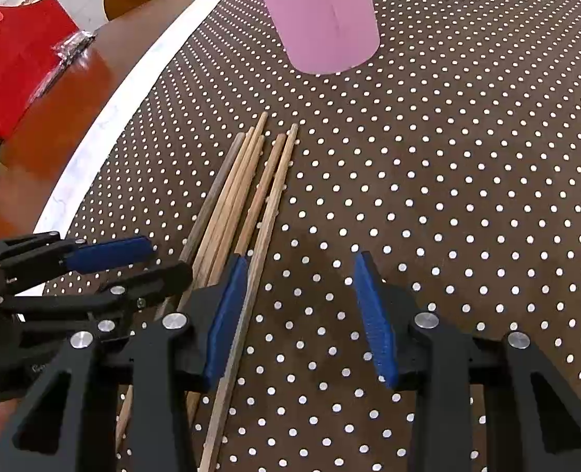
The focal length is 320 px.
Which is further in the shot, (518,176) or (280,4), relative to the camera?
(280,4)

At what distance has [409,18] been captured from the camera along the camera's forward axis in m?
0.231

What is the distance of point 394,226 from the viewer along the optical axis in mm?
160

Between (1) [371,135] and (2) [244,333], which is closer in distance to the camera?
(2) [244,333]

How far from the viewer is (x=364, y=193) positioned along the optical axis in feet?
0.571

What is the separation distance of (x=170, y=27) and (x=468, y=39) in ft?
1.399

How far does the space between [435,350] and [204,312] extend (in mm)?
65

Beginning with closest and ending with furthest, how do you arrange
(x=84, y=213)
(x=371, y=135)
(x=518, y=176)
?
(x=518, y=176)
(x=371, y=135)
(x=84, y=213)

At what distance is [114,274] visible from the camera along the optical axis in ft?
0.695

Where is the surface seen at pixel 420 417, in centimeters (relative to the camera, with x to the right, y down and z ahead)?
(2.7, 4.1, 5.9)

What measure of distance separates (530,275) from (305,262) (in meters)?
0.117

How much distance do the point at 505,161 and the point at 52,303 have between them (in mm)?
227

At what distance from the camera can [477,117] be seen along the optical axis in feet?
0.549

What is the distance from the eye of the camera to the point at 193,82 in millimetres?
287

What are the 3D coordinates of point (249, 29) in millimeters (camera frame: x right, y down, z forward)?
(-48, -228, 305)

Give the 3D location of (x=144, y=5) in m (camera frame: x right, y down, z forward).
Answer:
(-0.379, -0.555, 0.591)

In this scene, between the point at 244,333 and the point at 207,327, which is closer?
the point at 207,327

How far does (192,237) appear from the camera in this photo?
0.199m

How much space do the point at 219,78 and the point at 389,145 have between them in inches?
7.27

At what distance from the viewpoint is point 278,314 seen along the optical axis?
0.534 ft

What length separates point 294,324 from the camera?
0.518ft

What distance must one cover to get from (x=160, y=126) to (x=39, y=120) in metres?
0.469

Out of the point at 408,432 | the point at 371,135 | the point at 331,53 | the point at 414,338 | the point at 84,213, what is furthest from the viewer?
the point at 84,213
